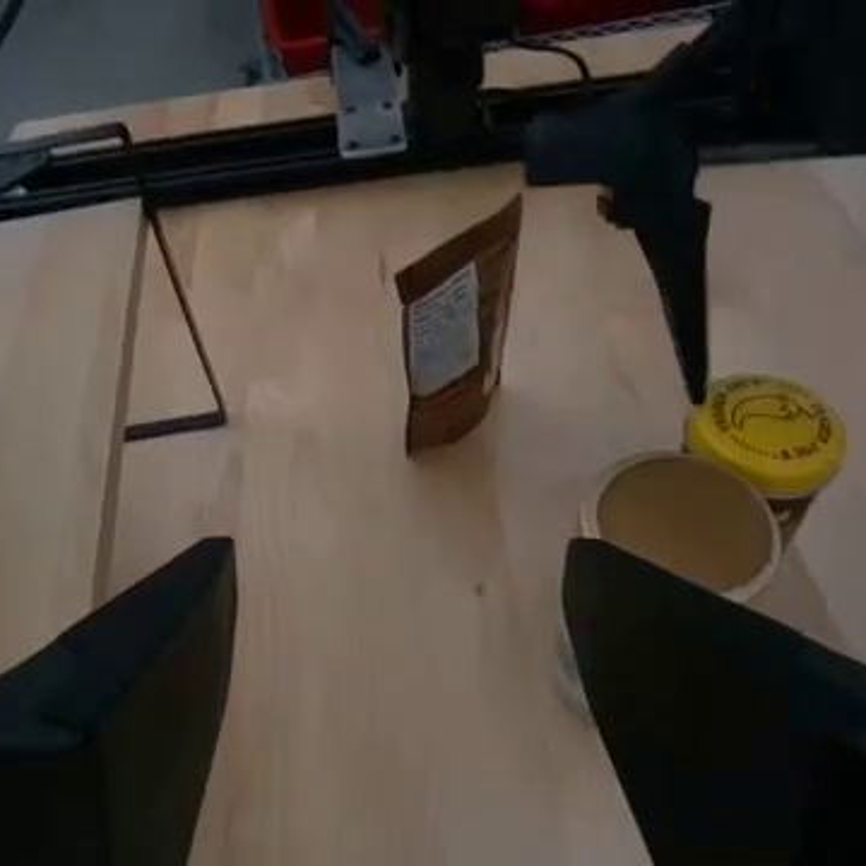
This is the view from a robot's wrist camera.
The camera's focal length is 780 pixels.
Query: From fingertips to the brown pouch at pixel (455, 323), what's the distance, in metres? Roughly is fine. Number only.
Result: 0.26
